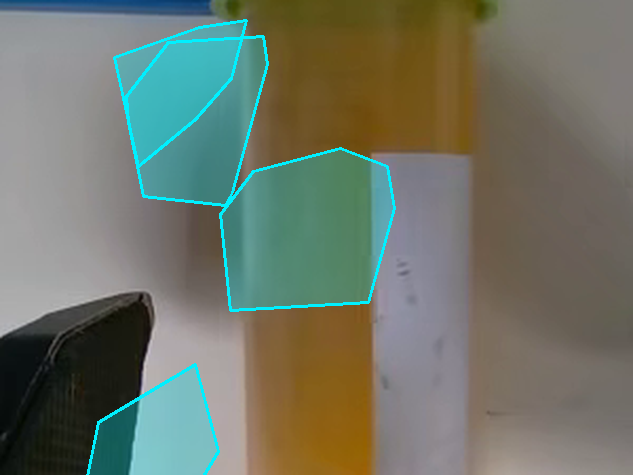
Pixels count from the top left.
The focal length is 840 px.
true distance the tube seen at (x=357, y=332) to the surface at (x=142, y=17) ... 6 centimeters
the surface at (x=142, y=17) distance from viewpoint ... 13 centimeters
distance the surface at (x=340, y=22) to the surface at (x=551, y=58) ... 4 centimeters
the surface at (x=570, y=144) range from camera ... 11 centimeters
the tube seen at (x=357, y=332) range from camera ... 9 centimeters
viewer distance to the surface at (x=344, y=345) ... 9 centimeters
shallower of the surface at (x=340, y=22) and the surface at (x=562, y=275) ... The surface at (x=340, y=22)
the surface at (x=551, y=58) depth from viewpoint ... 11 centimeters
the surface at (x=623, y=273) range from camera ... 11 centimeters
